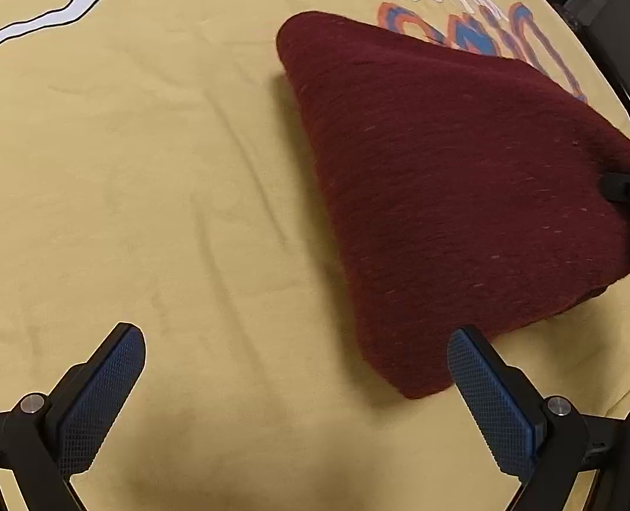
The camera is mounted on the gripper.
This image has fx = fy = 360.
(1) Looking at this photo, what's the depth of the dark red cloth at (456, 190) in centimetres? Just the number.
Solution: 17.7
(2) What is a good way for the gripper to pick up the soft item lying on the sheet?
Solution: Pinch it by an edge or fold and lift it without catching the sheet underneath.
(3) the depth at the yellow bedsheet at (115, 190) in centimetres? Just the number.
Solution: 20.9
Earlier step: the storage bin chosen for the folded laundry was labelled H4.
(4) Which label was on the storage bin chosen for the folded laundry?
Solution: H4
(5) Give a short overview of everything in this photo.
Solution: A dark red, fuzzy-looking cloth lies on a yellow fabric sheet with some printed designs near the top. Two black gripper fingers with blue textured pads reach in from the bottom. A small black object touches the cloth at the right edge.
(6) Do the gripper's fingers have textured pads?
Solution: Yes, they do.
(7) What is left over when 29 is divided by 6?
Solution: 5
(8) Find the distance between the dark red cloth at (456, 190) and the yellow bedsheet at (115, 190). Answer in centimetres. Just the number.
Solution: 20.6
